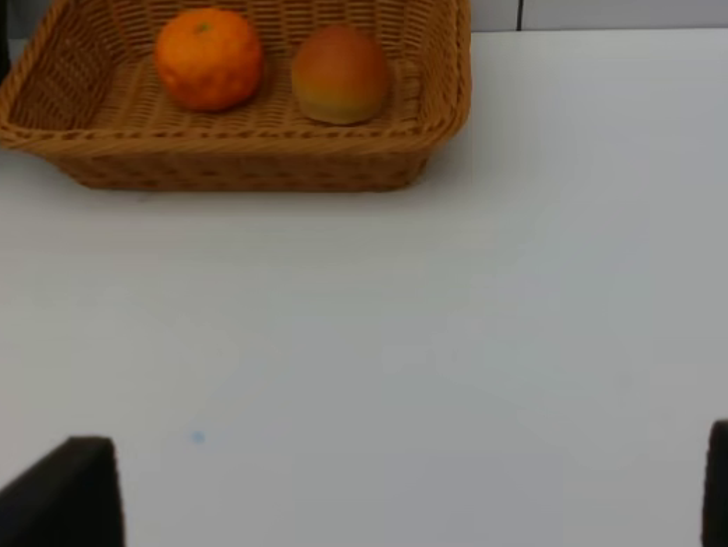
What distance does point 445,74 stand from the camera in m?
0.55

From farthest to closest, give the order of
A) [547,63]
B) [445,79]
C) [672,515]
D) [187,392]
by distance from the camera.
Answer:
[547,63] → [445,79] → [187,392] → [672,515]

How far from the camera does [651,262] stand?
0.49 meters

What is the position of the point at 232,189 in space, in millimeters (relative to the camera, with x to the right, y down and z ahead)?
(-87, -56, 560)

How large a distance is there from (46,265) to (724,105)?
465 mm

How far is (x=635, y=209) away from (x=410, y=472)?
0.23 m

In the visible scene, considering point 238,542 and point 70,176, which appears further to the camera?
point 70,176

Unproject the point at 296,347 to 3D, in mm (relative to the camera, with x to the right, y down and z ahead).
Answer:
(-38, 41, 472)

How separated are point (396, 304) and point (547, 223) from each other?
0.11 meters

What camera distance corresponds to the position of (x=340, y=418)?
439mm

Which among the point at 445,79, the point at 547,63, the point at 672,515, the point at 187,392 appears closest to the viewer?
the point at 672,515

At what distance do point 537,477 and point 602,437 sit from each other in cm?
4.1

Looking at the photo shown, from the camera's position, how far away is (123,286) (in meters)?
0.51

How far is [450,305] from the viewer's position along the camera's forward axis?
0.48 meters

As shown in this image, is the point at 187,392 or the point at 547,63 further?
the point at 547,63

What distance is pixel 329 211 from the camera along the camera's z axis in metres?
0.54

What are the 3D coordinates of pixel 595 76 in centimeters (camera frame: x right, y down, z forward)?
(17.1, -14.6, 61.9)

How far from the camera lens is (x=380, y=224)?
53.2cm

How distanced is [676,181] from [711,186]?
0.069 feet

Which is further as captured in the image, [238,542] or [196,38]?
[196,38]

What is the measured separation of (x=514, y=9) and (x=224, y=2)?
0.22 m

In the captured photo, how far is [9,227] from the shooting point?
21.88 inches

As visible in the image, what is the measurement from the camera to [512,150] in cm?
57.1
